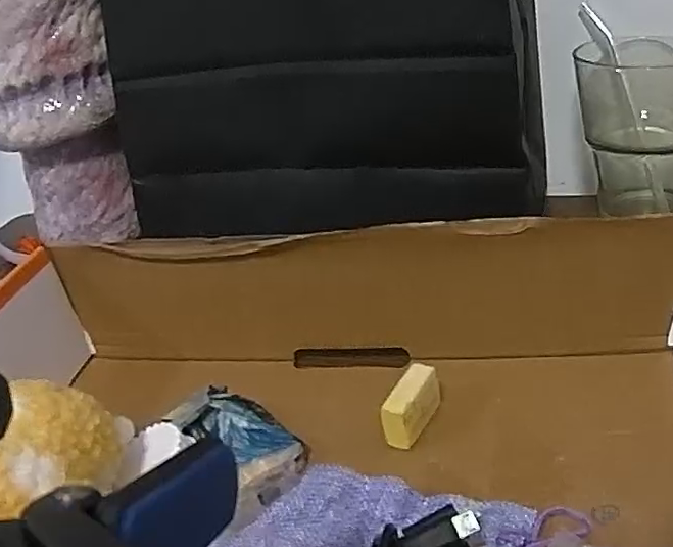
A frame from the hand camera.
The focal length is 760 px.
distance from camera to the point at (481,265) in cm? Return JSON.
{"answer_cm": 32.6}
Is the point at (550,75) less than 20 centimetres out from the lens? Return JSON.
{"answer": false}
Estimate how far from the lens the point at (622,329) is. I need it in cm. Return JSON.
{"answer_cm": 32.5}
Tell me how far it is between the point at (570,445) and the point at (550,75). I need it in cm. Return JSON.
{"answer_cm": 27.3}
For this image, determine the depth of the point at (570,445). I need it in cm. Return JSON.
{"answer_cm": 29.0}
